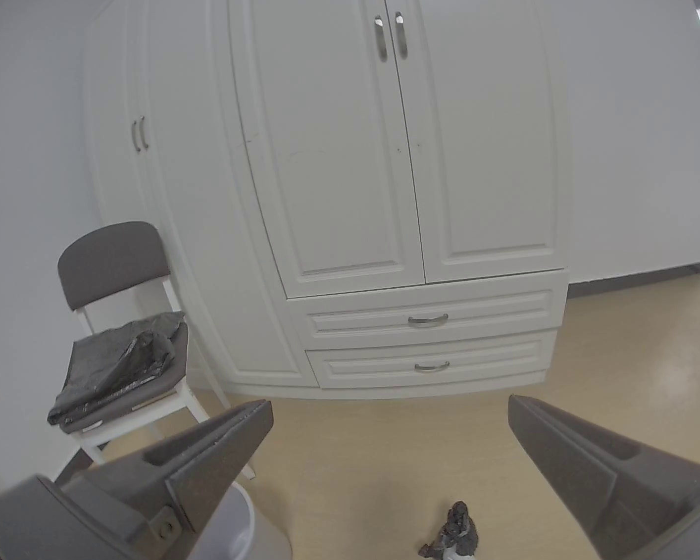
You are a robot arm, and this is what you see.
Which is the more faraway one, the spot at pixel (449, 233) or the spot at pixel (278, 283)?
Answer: spot at pixel (278, 283)
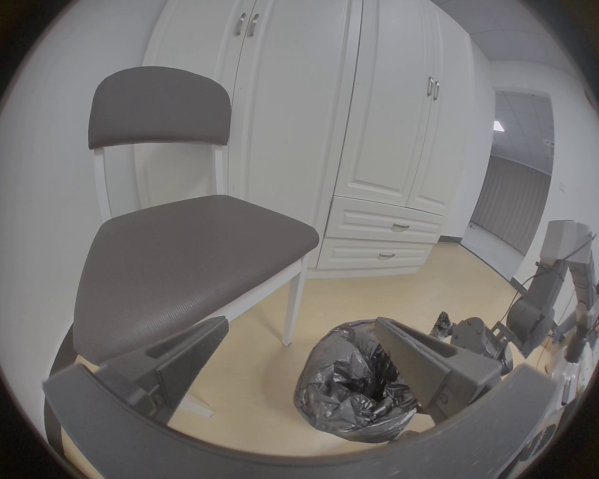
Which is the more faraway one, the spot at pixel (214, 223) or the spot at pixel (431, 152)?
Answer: spot at pixel (431, 152)
